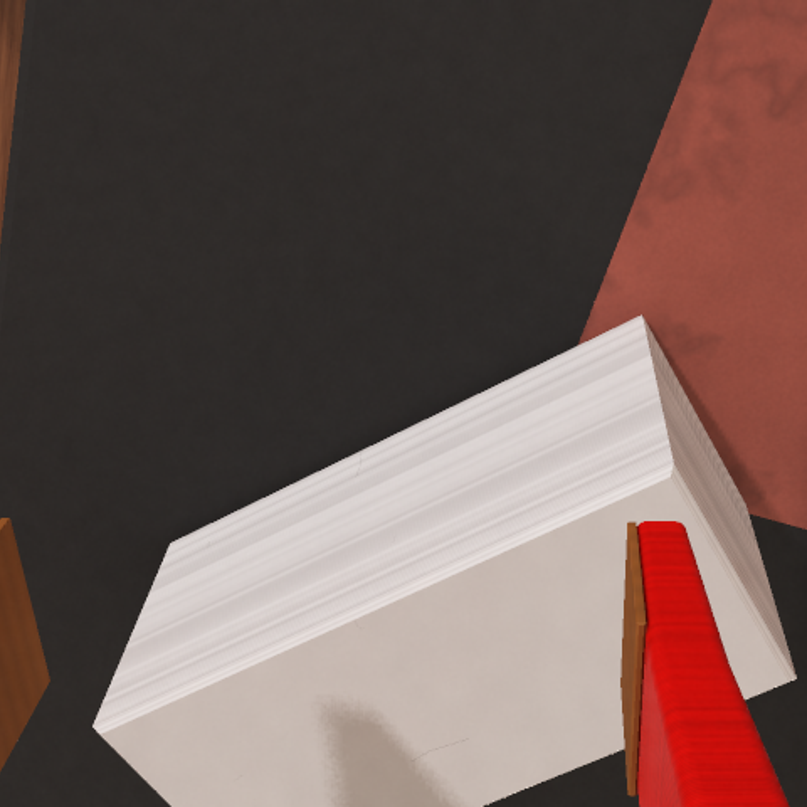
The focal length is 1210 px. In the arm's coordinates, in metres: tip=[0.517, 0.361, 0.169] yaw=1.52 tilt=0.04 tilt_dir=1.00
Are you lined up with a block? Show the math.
Block: at (437, 601)
Where the gripper would land: (391, 310)
Offset right in the picture ≈ 0.009 m
Offset up in the picture ≈ -0.022 m
Picture right, in the arm's axes = (cos(yaw), sin(yaw)) = (cos(1.52), sin(1.52)) = (0.051, 0.999)
Picture up, in the arm's axes = (-sin(yaw), cos(yaw)) = (-0.999, 0.051)
Move = offset right × picture right + offset up × picture up = 0.009 × (0.051, 0.999) + (-0.022) × (-0.999, 0.051) = (0.022, 0.008) m
New position = tip + move = (0.517, 0.361) + (0.022, 0.008) = (0.539, 0.369) m
Distance to move = √(0.022² + 0.008²) = 0.023 m
Lined up (within 0.02 m)? 0.023 ≥ 0.02, so no
